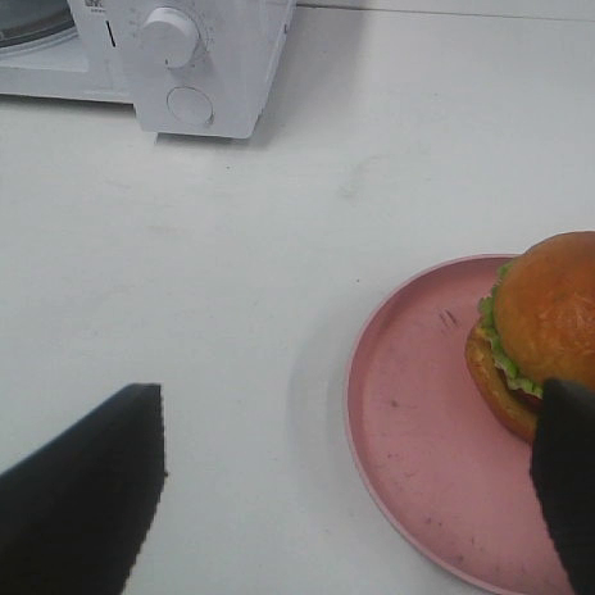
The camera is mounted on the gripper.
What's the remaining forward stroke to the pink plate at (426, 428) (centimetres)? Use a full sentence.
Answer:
The gripper's remaining advance to be level with the pink plate at (426, 428) is 21.1 centimetres.
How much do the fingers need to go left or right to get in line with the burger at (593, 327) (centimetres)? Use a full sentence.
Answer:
Measured sideways from the fingers, the position of the burger at (593, 327) is 12.2 centimetres to the right.
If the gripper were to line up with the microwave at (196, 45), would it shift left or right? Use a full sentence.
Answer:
To center on the microwave at (196, 45), the arm must translate left.
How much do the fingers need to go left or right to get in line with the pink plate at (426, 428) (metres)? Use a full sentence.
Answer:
With respect to the gripper tips, the lateral displacement of the pink plate at (426, 428) is 0.050 metres to the right.
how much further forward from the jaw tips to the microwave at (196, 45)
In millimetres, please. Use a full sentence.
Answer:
The along-axis distance from the fingertips to the microwave at (196, 45) works out to 380 millimetres.
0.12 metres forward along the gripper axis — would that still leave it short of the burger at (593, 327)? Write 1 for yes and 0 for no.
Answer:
1
